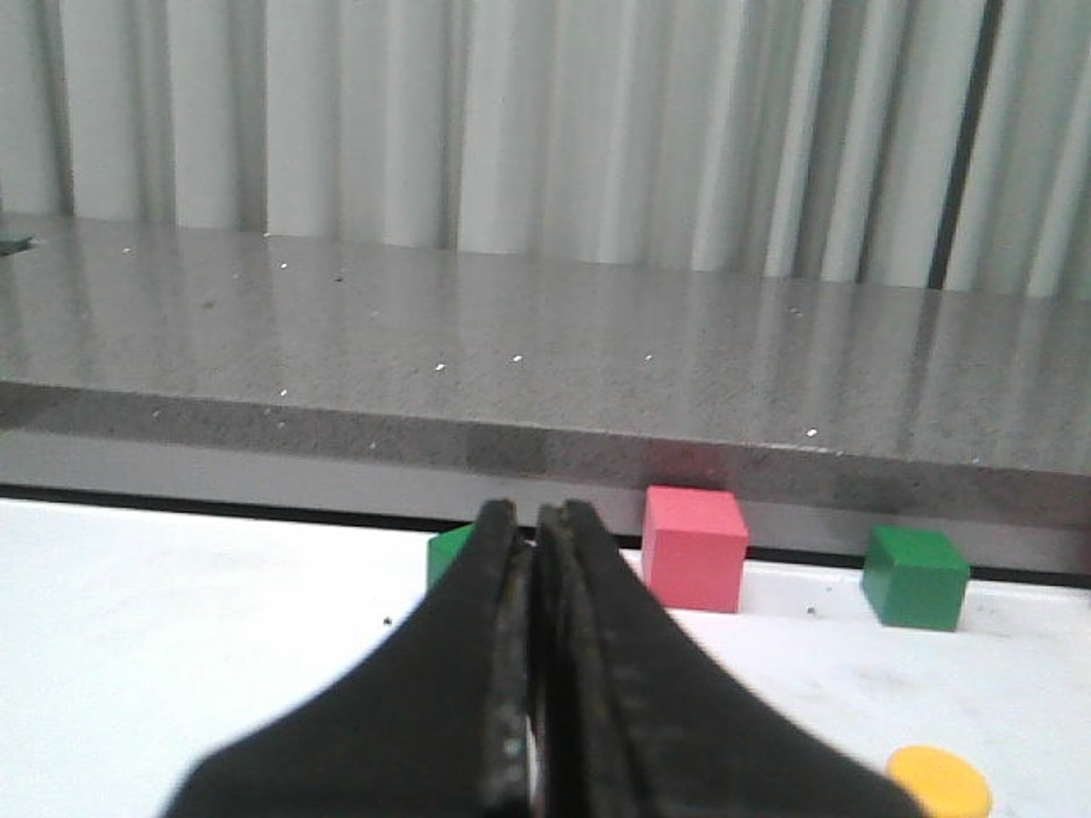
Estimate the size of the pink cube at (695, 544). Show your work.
Physical size ≈ 7.9 cm
Edge pixels: (690, 607), (700, 490)
Apparent size = √((700 - 690)² + (607 - 490)²) = 117 px
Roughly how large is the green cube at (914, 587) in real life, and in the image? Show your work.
Physical size ≈ 6.4 cm
Edge pixels: (910, 626), (921, 531)
Apparent size = √((921 - 910)² + (626 - 531)²) = 96 px
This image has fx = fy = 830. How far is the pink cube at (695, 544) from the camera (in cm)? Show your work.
Distance = focal length · physical size / apparent size = 830 · 7.9 / 117 = 56.0 cm
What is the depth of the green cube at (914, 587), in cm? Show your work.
Distance = focal length · physical size / apparent size = 830 · 6.4 / 96 = 55.3 cm
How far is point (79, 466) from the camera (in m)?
0.631
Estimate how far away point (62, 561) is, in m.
0.562
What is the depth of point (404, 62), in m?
1.134
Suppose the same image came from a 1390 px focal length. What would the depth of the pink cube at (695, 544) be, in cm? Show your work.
Distance = focal length · physical size / apparent size = 1390 · 7.9 / 117 = 93.9 cm
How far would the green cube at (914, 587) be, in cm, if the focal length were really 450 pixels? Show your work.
Distance = focal length · physical size / apparent size = 450 · 6.4 / 96 = 30.0 cm
